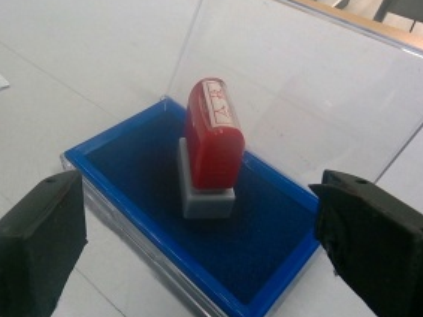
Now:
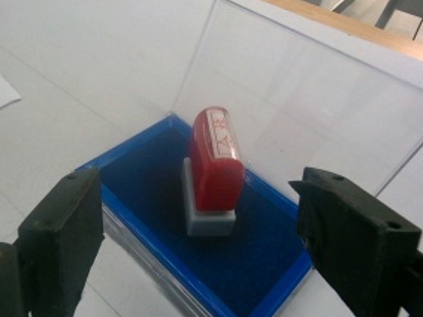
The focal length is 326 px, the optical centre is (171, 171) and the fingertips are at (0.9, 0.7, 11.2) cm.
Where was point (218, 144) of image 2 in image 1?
[215, 113]
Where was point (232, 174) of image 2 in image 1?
[231, 144]
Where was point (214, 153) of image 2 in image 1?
[211, 122]
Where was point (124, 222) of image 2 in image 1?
[117, 205]
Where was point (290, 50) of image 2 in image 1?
[286, 38]
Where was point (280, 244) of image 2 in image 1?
[283, 226]
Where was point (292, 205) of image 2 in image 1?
[295, 187]
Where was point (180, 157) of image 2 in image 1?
[175, 140]
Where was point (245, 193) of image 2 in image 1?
[245, 175]
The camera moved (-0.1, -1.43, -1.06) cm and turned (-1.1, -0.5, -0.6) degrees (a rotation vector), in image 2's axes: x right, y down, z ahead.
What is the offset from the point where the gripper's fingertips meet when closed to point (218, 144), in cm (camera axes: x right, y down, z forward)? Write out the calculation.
Same point in image 1: (215, 113)
Lens distortion: small
With the camera's turn undone = (215, 113) rotated by (1.1, 0.5, 0.6) degrees = (219, 107)
Disparity in y = 107 - 144 = -37 px
Pixels from centre = 107 - 171 = -64 px
Depth = (focal length × move down - pixels from centre × move ahead) / disparity = (326 × (-1.43) - (-64) × (-1.06)) / (-37) = (-466.18 - 67.84) / (-37) = -534.02 / (-37) = 14.4 cm
Right of the camera = (x - centre x) × depth / focal length = (218 - 171) × 14.4 / 326 = 2.1 cm
Down from the camera = (y - centre y) × depth / focal length = (144 - 171) × 14.4 / 326 = -1.2 cm
Offset = (right, down, depth) - fingertips = (2.1, -1.2, 14.4) - (0.9, 0.7, 11.2) = (1.2, -1.9, 3.2) cm
Between the fingers? no
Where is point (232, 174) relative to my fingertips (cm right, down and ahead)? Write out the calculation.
Same point in image 1: (231, 144)
Lens distortion: small
With the camera's turn undone = (231, 144) rotated by (1.1, 0.5, 0.6) degrees = (234, 138)
Disparity in y = 138 - 174 = -36 px
Pixels from centre = 138 - 171 = -33 px
Depth = (focal length × move down - pixels from centre × move ahead) / disparity = (326 × (-1.43) - (-33) × (-1.06)) / (-36) = (-466.18 - 34.98) / (-36) = -501.16 / (-36) = 13.9 cm
Right of the camera = (x - centre x) × depth / focal length = (232 - 171) × 13.9 / 326 = 2.6 cm
Down from the camera = (y - centre y) × depth / focal length = (174 - 171) × 13.9 / 326 = 0.1 cm
Offset = (right, down, depth) - fingertips = (2.6, 0.1, 13.9) - (0.9, 0.7, 11.2) = (1.7, -0.6, 2.7) cm
Between the fingers? no
